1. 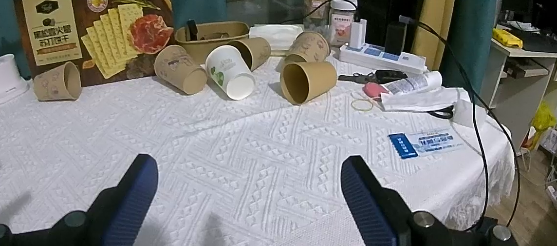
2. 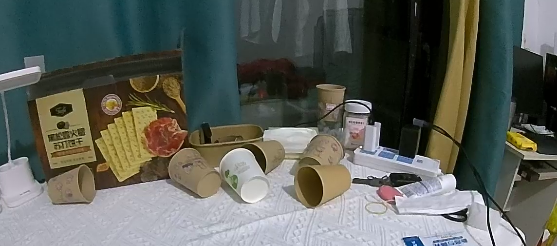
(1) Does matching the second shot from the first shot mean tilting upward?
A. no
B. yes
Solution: B. yes
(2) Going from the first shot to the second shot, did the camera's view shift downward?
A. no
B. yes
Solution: A. no
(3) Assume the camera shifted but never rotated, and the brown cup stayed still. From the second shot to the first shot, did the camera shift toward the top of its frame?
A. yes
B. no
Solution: B. no
